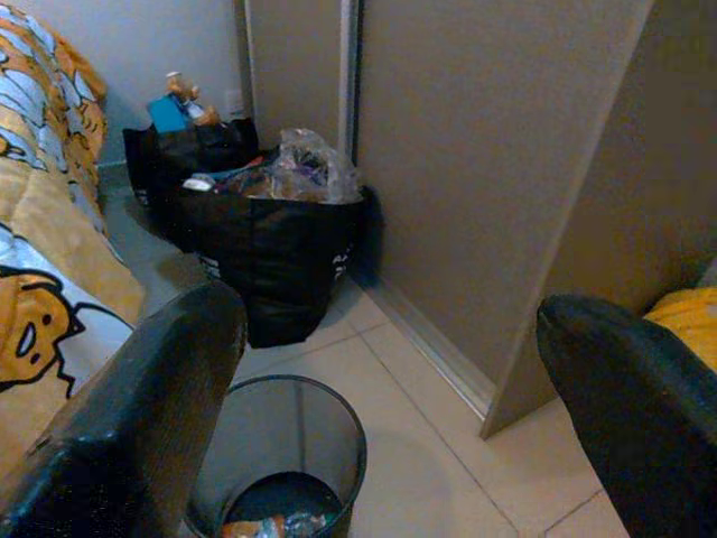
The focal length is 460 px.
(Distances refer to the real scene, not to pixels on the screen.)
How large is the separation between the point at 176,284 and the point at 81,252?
700mm

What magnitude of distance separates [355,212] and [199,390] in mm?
963

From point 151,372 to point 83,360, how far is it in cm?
47.1

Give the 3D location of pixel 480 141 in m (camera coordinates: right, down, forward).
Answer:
(0.204, -0.210, 0.763)

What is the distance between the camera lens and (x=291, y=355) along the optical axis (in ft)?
3.414

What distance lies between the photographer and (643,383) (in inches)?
2.70

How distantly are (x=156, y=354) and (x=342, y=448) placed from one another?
0.679 metres

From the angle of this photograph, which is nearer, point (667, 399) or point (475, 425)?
point (667, 399)

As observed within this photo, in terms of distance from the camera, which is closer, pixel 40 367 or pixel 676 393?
pixel 676 393

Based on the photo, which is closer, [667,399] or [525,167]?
[667,399]

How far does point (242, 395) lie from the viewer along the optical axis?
0.664 meters

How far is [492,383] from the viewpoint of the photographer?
92.0cm

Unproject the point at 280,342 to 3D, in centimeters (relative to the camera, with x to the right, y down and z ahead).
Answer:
(-18.0, 17.5, 105.8)

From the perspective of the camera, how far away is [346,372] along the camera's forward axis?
1009mm

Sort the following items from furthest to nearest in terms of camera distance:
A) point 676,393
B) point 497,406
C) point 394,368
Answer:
point 394,368 > point 497,406 > point 676,393

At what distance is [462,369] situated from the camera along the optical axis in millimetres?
986

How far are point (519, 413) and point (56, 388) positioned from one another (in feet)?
2.601

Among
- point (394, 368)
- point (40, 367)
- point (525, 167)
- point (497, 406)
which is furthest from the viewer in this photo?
point (394, 368)

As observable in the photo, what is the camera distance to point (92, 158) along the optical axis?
3.789ft

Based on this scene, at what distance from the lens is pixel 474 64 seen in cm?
72.5

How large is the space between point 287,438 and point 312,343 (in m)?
0.337

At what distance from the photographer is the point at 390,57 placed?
89.6 cm

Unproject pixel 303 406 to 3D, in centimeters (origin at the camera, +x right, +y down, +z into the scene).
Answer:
(-8.5, 21.4, 70.0)
